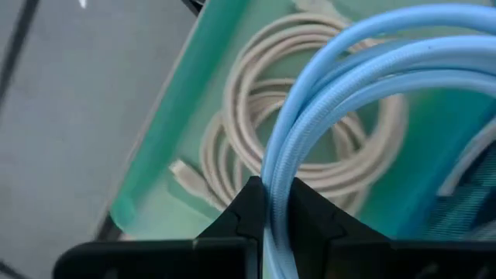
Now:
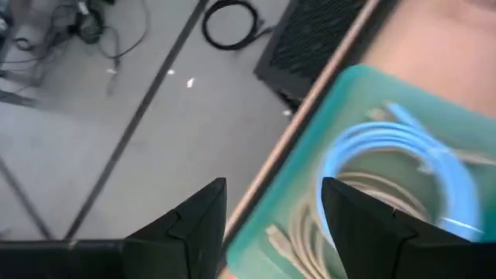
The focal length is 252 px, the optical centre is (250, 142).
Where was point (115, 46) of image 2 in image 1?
out of view
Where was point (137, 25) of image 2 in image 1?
out of view
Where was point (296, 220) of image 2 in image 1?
[208, 149]
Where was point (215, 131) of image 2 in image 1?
[127, 62]
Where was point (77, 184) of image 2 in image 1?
out of view
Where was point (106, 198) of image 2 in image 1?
out of view
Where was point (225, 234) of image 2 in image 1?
[119, 178]
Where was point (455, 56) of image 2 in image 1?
out of view
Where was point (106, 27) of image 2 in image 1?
out of view
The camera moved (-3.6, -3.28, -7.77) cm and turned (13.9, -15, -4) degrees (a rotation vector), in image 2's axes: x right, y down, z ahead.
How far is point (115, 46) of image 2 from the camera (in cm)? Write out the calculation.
Same point in image 1: out of view, so can't triangulate
Depth by eye ≈ 179.0 cm
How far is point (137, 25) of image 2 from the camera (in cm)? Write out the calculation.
Same point in image 1: out of view, so can't triangulate
Depth by eye ≈ 172.2 cm
